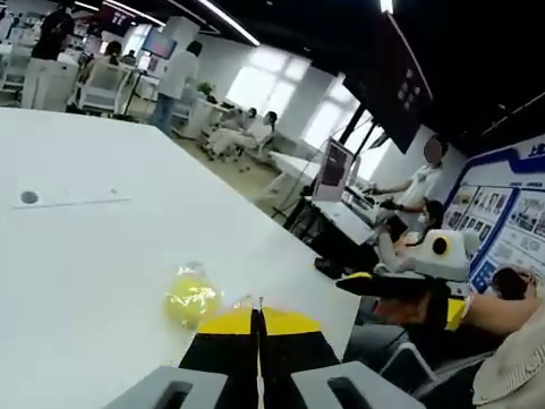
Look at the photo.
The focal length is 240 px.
> Guess how far the small yellow silicone block at <189, 297> is from the lens. Use feet. Digits only.
1.0
> Roughly how much farther back than pixel <104, 87> is pixel <216, 109> (feet)? Digits only.
7.8
> Can you tell how far pixel <458, 187> is from the camera (feet)? Digits only.
11.1
> Seen from the camera, which is farther off, pixel <214, 357> or pixel <318, 131>?
pixel <318, 131>
> quick check: pixel <100, 300> or pixel <313, 73> closer to cam?
pixel <100, 300>
> How far do you reckon pixel <216, 109> is from the small yellow silicone block at <189, 297> (feet)? Digits only.
14.9
> Between pixel <104, 87> and pixel <318, 131>, what's the distance (feet)? Digits only.
13.2
